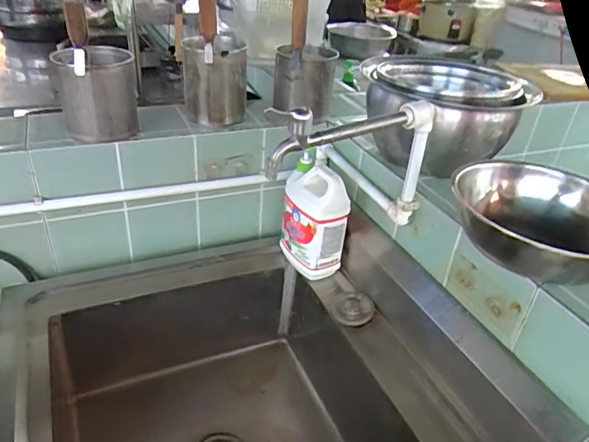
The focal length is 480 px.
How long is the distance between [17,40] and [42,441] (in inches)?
71.47

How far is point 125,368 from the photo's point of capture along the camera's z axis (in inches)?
39.59

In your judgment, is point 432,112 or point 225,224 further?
point 225,224

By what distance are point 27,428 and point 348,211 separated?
62.8 centimetres

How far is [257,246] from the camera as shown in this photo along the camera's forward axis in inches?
41.64

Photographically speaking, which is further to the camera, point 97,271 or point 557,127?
point 557,127

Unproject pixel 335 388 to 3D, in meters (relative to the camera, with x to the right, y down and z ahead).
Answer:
(0.098, 0.404, 1.155)

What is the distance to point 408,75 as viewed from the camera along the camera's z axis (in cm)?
85.5

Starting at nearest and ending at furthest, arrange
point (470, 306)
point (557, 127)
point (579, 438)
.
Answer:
point (579, 438) < point (470, 306) < point (557, 127)

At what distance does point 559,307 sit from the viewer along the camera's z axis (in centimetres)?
59.8

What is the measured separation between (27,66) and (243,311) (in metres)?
1.758

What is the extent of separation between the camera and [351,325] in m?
0.877

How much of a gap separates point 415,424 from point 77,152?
0.736 m

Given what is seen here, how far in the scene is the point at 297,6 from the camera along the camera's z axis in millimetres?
747

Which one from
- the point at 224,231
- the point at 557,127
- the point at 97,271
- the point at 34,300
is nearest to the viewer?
the point at 34,300

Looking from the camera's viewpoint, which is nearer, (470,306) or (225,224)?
(470,306)

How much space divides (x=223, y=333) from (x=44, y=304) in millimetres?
366

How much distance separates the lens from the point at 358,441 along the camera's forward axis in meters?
1.145

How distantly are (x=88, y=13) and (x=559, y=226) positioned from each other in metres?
1.727

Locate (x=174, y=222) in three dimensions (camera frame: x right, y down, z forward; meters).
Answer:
(-0.255, 0.002, 1.015)

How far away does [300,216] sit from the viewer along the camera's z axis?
36.15 inches

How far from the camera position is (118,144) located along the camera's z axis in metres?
0.865

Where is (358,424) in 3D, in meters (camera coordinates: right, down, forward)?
(0.152, 0.484, 1.140)
